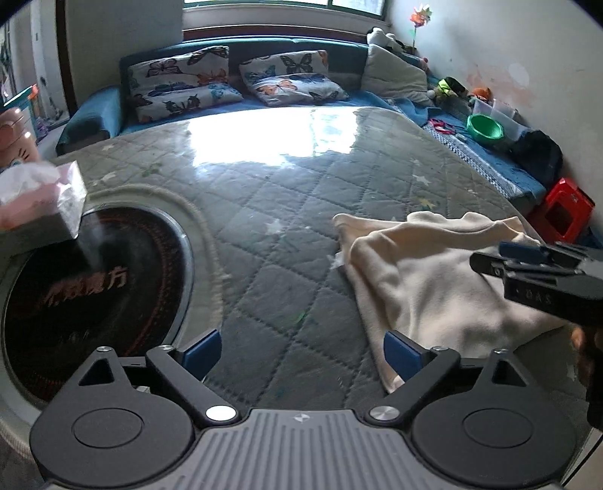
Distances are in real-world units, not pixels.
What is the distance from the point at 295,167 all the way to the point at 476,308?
26.4cm

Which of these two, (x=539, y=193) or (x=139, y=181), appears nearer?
(x=139, y=181)

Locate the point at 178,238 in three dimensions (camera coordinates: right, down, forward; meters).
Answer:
(-0.121, -0.027, 0.249)

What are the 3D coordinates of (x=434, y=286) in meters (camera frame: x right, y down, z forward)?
(0.105, 0.016, 0.210)

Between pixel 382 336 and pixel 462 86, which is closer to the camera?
pixel 382 336

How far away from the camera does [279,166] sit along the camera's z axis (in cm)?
33.9

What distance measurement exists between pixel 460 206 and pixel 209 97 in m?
1.427

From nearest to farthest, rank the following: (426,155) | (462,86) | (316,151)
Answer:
(316,151) < (426,155) < (462,86)

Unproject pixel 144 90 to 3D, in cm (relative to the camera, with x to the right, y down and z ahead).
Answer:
(-88.1, -96.7, 112.4)

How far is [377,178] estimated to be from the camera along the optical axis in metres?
0.347

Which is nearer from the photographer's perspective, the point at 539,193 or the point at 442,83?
the point at 539,193

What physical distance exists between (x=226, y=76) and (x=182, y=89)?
290 millimetres

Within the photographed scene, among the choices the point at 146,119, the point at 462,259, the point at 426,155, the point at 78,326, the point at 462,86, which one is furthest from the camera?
the point at 462,86

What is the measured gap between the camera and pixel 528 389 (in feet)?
0.185

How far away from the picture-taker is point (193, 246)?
243 mm

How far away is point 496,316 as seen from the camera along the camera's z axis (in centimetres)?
19.5

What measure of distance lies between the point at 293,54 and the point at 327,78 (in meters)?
0.283

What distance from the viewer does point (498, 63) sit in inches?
50.20

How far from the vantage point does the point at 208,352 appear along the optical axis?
4.79 inches

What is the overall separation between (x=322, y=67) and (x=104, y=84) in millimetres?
1428

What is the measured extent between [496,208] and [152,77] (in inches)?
66.01

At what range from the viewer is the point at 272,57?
1.378 metres

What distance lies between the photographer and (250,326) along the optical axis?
0.654 feet
